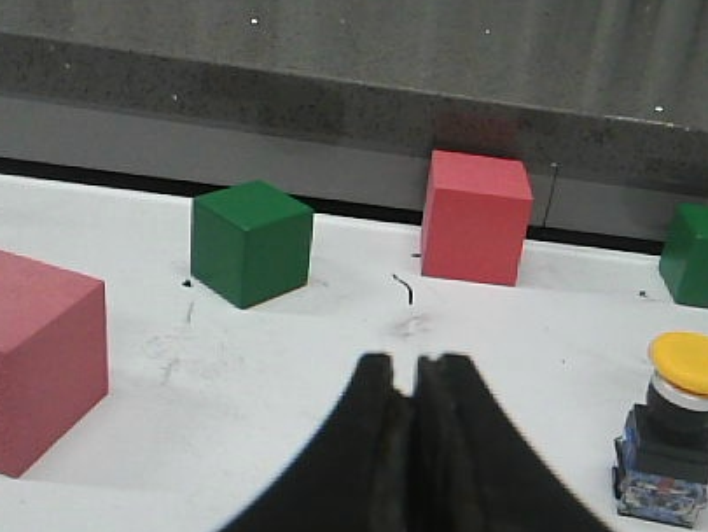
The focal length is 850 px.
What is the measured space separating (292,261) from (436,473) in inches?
15.16

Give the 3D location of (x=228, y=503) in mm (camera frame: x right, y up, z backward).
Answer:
(-49, -93, -350)

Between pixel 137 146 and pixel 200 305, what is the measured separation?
159 mm

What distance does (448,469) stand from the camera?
0.093 m

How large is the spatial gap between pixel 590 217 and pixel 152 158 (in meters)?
0.298

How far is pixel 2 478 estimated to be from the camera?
13.86 inches

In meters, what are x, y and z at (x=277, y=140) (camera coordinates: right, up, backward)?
(-0.051, 0.083, -0.569)

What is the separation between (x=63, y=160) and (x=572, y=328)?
35.1cm

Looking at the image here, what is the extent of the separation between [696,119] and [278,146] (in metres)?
0.280

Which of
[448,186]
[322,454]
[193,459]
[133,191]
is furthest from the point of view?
[133,191]

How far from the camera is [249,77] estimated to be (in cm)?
54.7

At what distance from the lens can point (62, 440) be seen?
14.70 inches

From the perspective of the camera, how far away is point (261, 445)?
1.248 feet

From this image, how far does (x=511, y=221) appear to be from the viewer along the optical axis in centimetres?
50.1

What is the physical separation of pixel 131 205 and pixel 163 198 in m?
0.021

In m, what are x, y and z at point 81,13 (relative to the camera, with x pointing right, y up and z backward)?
(-0.187, 0.174, -0.603)

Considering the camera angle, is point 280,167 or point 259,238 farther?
point 280,167

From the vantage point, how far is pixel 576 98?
56.6cm

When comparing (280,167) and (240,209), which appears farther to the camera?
(280,167)

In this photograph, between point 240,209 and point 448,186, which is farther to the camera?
point 448,186

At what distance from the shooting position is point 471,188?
500mm

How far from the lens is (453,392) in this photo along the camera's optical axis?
0.357ft

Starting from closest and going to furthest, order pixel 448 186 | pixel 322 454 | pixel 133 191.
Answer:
pixel 322 454 < pixel 448 186 < pixel 133 191
